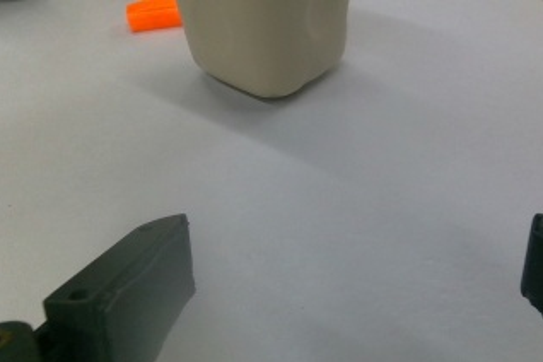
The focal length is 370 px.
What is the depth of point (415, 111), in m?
0.221
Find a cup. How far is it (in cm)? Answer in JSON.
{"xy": [265, 41], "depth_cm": 19.1}
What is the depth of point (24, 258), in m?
0.151
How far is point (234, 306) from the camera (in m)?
0.139
